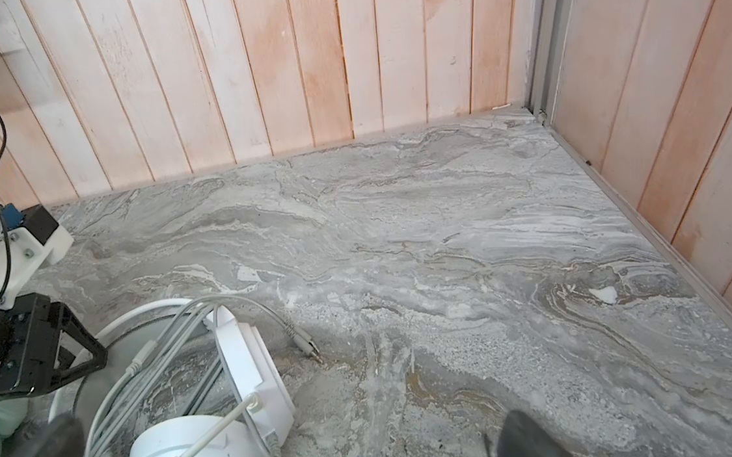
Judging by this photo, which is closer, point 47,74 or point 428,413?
point 428,413

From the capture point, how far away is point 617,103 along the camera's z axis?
1.900 feet

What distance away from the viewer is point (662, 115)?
522 mm

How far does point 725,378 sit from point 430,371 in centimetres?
21.5

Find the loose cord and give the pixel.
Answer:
[288,327]

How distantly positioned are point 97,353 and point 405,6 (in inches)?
21.67

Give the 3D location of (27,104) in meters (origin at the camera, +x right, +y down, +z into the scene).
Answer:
(-0.525, -0.178, 0.582)

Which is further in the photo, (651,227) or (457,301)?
(651,227)

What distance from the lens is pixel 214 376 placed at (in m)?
0.42

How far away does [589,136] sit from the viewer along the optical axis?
0.65 metres

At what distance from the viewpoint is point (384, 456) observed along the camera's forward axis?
0.37 metres

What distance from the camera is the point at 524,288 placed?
468 millimetres

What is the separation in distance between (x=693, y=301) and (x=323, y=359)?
0.33 meters

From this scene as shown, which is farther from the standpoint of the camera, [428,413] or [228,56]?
[228,56]

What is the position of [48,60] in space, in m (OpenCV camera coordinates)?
(-0.465, -0.230, 0.551)

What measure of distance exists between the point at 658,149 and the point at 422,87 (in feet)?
0.98

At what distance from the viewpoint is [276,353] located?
43.5 cm

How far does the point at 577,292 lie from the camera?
1.512 feet
